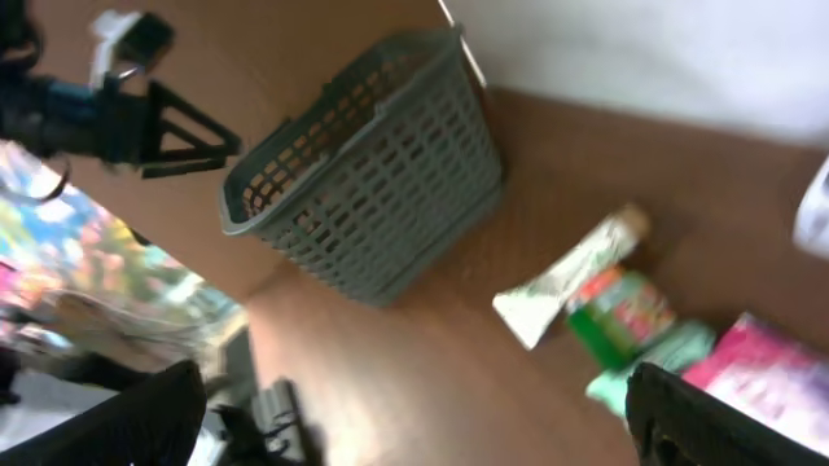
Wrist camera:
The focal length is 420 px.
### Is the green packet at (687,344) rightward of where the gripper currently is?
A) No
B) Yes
B)

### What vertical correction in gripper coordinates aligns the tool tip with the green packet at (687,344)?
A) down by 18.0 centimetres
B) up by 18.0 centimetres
A)

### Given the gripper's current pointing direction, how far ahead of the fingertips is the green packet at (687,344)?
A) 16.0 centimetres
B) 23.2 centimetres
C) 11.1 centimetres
B)

